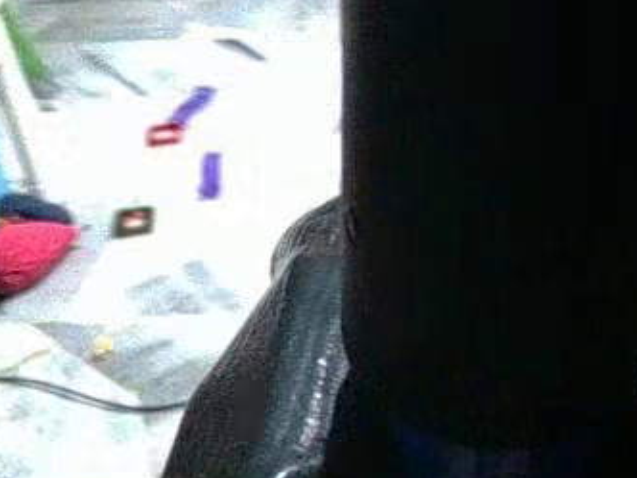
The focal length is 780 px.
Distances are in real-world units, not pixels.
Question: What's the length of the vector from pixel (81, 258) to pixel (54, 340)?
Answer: approx 7.8 in

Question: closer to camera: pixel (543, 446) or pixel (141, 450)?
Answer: It's pixel (543, 446).

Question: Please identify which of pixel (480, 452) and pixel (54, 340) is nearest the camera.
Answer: Pixel (480, 452) is nearer the lens.

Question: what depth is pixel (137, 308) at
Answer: 52.2 in, roughly.

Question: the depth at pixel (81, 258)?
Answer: Looks like 56.9 in.

